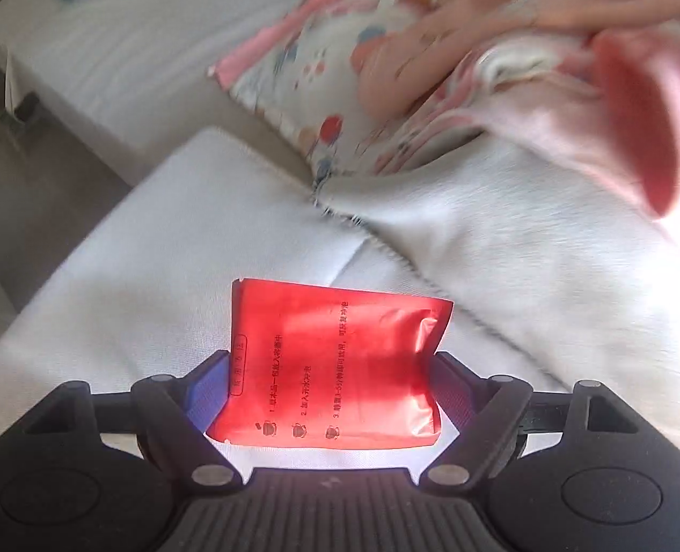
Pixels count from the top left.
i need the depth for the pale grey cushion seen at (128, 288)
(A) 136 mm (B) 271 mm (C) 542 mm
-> (B) 271 mm
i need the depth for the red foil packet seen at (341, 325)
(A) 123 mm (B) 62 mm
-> (A) 123 mm
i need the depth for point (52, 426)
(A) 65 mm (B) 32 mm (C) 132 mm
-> (A) 65 mm
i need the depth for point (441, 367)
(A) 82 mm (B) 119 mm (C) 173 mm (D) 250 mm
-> (B) 119 mm
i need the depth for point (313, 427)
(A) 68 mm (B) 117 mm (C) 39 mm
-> (B) 117 mm
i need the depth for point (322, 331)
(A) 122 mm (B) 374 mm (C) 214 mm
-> (A) 122 mm
